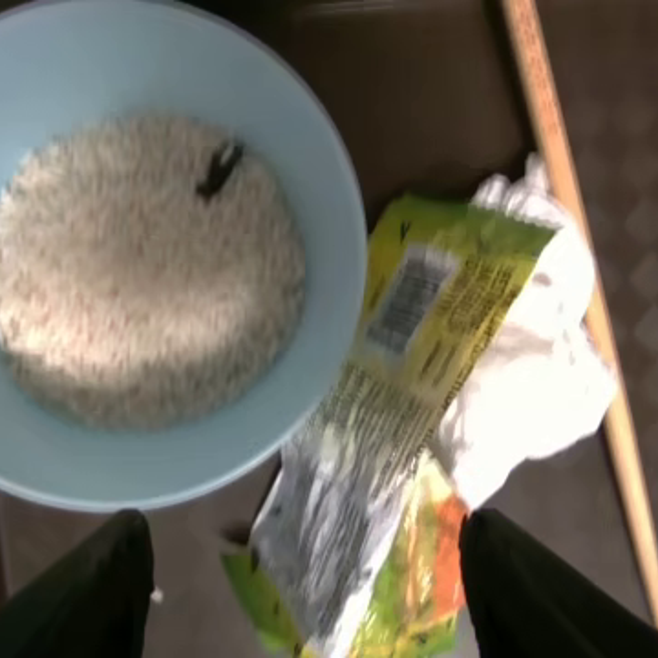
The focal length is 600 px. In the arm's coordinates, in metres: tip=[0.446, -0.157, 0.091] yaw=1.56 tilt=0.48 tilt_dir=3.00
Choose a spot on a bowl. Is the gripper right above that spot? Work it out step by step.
Bowl: pixel (75, 63)
Where the gripper would land: (287, 446)
Error right in the image ~ -0.056 m
Error up in the image ~ 0.104 m
Image right, in the arm's axes = (cos(yaw), sin(yaw)) = (cos(1.56), sin(1.56)) = (0.011, 1.000)
Image up, in the arm's axes = (-sin(yaw), cos(yaw)) = (-1.000, 0.011)
Move = error right * image right + error up * image up = -0.056 * (0.011, 1.000) + 0.104 * (-1.000, 0.011) = (-0.105, -0.055) m
Goal = tip + move = (0.446, -0.157) + (-0.105, -0.055) = (0.341, -0.212) m
Length of the move = sqrt((-0.105)**2 + (-0.055)**2) = 0.119 m
Lined up (within 0.02 m)? 0.119 >= 0.02, so no
